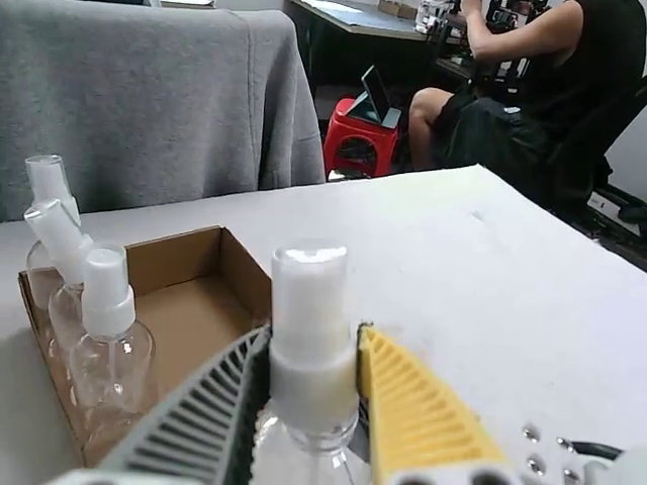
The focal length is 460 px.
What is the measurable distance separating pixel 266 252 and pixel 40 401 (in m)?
0.243

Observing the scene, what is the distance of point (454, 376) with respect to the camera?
403mm

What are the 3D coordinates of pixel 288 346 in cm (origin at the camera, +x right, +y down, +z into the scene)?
(-0.9, 2.5, 11.4)

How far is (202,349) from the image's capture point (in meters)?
0.382

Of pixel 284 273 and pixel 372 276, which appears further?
pixel 372 276

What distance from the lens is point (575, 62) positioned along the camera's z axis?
132.0 centimetres

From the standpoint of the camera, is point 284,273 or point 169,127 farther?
point 169,127

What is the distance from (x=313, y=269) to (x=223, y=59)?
429 mm

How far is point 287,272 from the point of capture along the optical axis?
11.0 centimetres

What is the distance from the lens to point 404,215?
59.5cm

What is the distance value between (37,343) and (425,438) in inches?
14.63

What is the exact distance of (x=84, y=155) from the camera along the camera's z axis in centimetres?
45.8

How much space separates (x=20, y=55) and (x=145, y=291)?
22.3 centimetres

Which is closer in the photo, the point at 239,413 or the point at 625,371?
the point at 239,413

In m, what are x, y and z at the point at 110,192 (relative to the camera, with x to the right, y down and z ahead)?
(-0.234, -0.058, 0.500)

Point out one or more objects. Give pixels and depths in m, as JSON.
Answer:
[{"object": "box", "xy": [193, 302], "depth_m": 0.420}]

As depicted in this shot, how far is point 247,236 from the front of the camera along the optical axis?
51.4 cm

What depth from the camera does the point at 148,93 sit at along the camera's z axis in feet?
1.475
